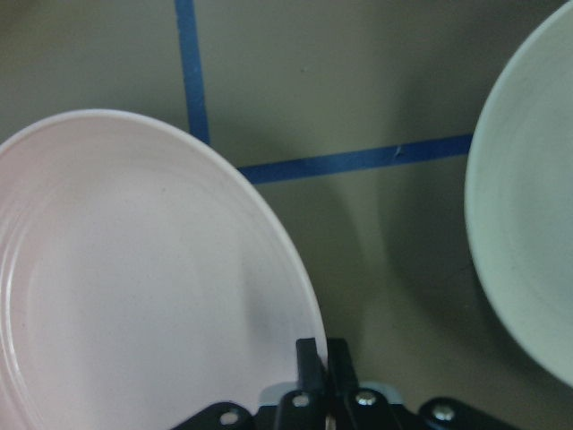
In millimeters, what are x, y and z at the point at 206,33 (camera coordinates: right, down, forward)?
(-42, -94, 212)

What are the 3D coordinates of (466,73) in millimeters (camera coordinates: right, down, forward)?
(87, -70, 203)

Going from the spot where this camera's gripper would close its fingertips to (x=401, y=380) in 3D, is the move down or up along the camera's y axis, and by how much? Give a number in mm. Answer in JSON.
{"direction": "down", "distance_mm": 25}

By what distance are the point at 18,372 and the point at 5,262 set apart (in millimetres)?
59

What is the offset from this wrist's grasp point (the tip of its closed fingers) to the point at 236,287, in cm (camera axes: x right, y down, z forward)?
(-3.6, -2.6, 2.4)

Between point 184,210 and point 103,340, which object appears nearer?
point 184,210

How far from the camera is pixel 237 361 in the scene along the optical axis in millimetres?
189

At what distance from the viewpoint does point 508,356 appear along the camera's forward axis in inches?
8.11

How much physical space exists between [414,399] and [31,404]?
7.83 inches

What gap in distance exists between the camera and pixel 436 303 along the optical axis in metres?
0.207

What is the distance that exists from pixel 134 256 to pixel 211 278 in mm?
43

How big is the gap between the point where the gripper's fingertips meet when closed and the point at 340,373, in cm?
3.0

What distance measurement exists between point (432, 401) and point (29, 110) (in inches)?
9.50

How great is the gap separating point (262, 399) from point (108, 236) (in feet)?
0.354

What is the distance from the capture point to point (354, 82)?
0.207 metres

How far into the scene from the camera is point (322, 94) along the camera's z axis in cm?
20.9

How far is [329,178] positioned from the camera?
0.209 metres

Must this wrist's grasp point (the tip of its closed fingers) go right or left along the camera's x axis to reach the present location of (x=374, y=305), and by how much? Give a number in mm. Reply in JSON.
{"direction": "right", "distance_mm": 31}

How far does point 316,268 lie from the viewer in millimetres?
213

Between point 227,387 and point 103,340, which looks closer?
point 227,387

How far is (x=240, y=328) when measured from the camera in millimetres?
187

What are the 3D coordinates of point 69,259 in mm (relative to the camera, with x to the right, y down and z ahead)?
(-114, 22, 216)

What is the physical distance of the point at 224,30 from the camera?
212mm

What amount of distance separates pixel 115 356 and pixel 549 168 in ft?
0.753

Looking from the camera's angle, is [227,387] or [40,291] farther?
[40,291]
